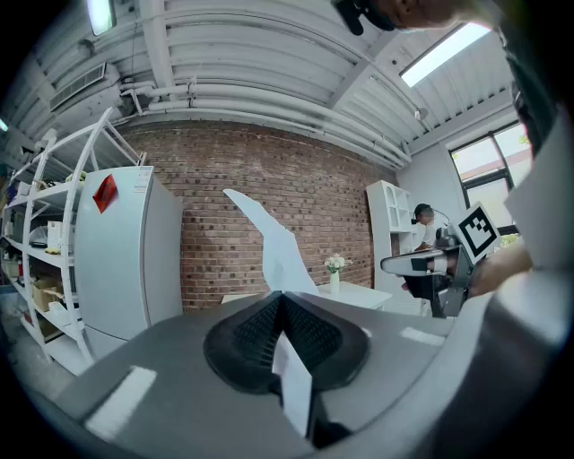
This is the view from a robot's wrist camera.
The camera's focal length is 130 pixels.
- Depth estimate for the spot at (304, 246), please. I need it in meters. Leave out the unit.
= 1.33
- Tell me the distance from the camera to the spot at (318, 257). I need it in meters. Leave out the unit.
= 1.37
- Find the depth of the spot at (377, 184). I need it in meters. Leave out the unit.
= 1.57
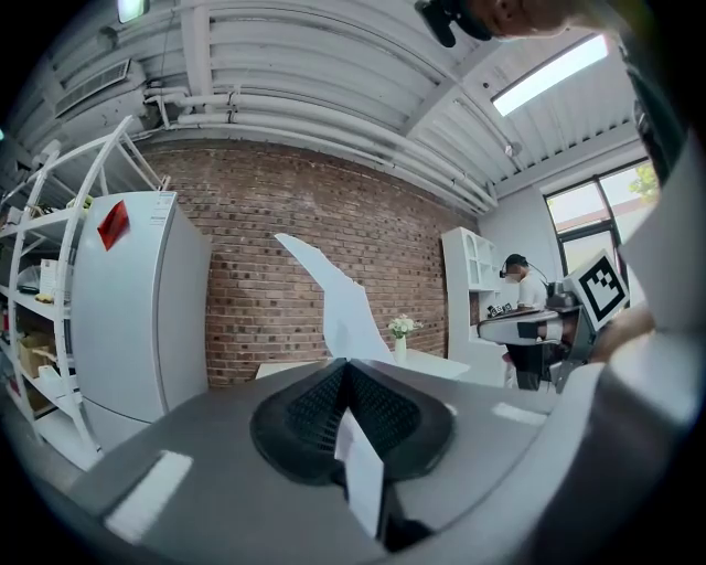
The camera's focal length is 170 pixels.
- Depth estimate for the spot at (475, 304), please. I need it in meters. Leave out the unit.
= 1.94
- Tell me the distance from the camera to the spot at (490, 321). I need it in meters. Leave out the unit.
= 0.18
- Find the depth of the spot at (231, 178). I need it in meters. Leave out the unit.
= 1.02
